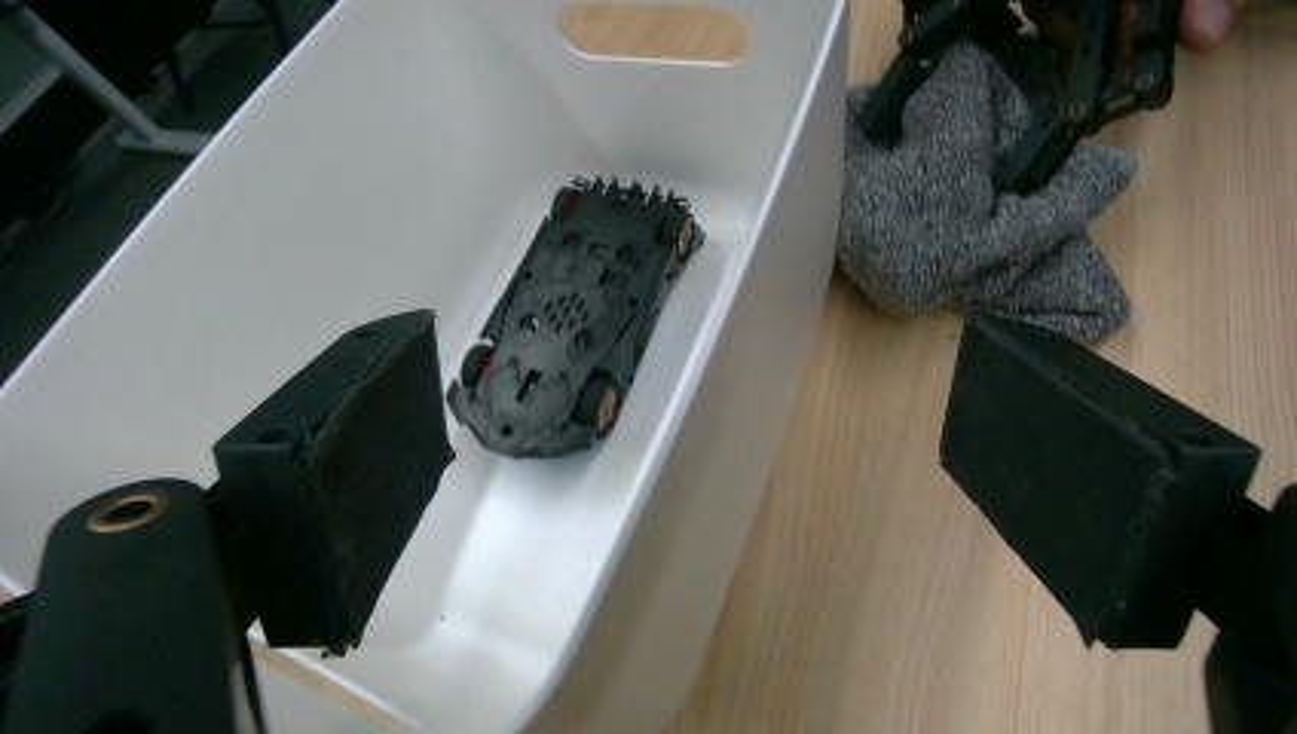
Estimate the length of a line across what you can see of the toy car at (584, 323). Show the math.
Real size ≈ 6.7 cm
Opposite edges: (510, 286), (641, 352)
Size in the image = √((641 − 510)² + (352 − 286)²) = 147 px
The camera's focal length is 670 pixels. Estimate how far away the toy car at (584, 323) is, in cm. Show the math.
Depth = focal length × real size / size in the image = 670 × 6.7 / 147 = 30.5 cm
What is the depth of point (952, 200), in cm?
26.0
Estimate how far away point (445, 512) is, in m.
0.295
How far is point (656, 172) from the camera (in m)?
0.333
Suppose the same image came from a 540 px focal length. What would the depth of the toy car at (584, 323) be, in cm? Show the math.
Depth = focal length × real size / size in the image = 540 × 6.7 / 147 = 24.6 cm
